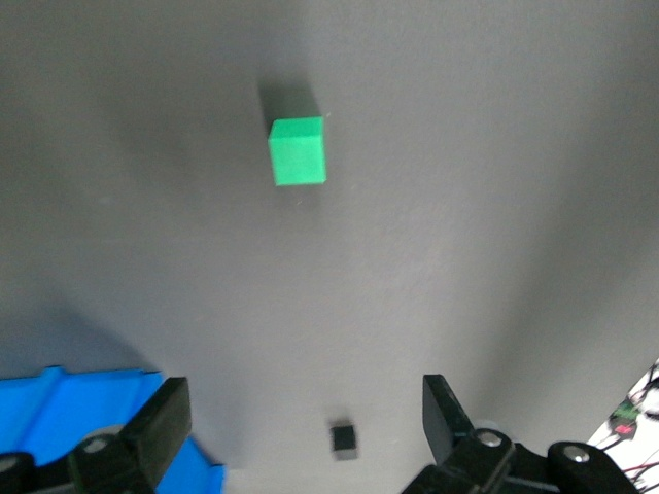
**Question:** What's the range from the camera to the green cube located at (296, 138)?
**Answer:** 0.267 meters

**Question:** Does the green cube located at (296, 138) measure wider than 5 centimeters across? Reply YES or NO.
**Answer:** NO

